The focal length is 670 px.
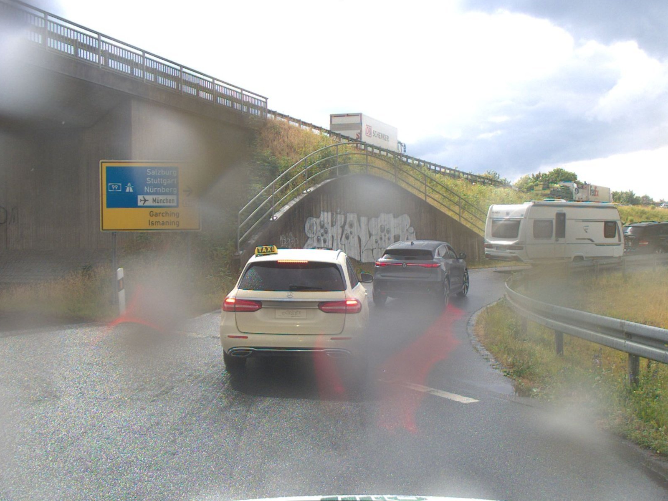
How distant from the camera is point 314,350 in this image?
748cm

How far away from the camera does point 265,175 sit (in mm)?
25743

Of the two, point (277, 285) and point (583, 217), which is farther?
point (583, 217)

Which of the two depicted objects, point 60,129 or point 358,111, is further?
point 358,111

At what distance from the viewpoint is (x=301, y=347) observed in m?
7.51

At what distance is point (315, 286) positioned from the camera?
7.65m

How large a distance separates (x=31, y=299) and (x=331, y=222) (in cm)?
1085

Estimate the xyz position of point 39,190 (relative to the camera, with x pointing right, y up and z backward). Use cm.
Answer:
(-1063, 206, -2441)

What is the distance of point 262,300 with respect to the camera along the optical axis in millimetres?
7616

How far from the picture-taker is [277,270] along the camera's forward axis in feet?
25.4

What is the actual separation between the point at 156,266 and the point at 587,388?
15.6m

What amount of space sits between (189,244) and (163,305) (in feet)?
27.5

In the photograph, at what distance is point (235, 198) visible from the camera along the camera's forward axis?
76.7ft

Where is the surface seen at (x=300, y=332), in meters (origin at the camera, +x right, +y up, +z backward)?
(-0.38, -0.89, -7.60)

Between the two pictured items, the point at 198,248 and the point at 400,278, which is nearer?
the point at 400,278

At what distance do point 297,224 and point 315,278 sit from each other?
16178mm

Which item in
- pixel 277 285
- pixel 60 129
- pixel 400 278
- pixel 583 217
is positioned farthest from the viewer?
pixel 583 217

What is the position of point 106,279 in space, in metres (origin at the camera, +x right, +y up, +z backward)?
(-6.55, -0.79, -19.45)

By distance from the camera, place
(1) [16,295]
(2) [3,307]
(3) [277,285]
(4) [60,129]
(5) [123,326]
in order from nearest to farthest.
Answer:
(3) [277,285] < (5) [123,326] < (2) [3,307] < (1) [16,295] < (4) [60,129]

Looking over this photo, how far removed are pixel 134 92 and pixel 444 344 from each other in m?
15.9

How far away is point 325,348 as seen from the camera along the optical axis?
7.51 metres

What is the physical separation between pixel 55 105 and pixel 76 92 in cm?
80

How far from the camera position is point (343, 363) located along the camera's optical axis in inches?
299
